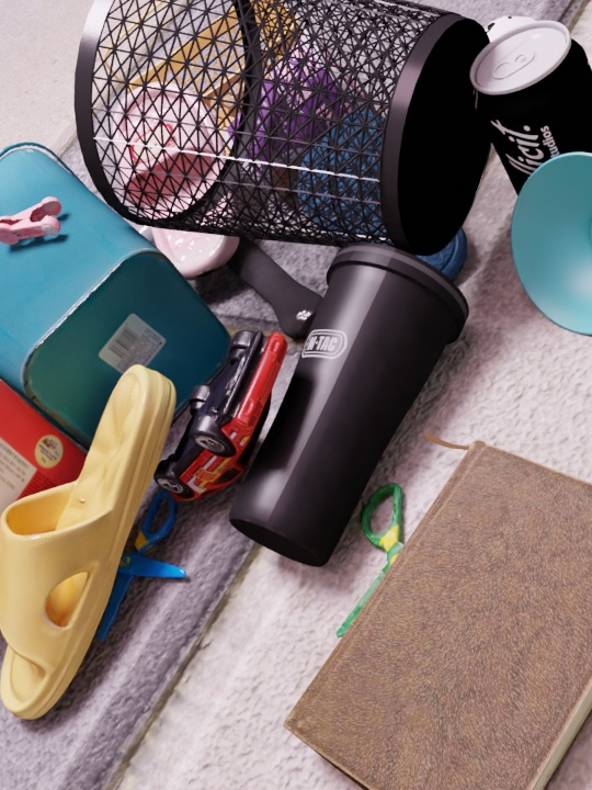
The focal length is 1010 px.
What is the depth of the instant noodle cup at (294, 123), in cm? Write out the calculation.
Opposite edges: (322, 56), (250, 156)
Actual span across the view ≈ 11.7 cm
Span in the image = √((322 − 250)² + (156 − 56)²) = 123 px
Depth = focal length × actual span / span in the image = 1010 × 11.7 / 123 = 96.1 cm
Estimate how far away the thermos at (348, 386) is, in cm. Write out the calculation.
Opposite edges: (415, 257), (268, 549)
Actual span across the view ≈ 22.6 cm
Span in the image = √((415 − 268)² + (549 − 257)²) = 327 px
Depth = focal length × actual span / span in the image = 1010 × 22.6 / 327 = 69.8 cm
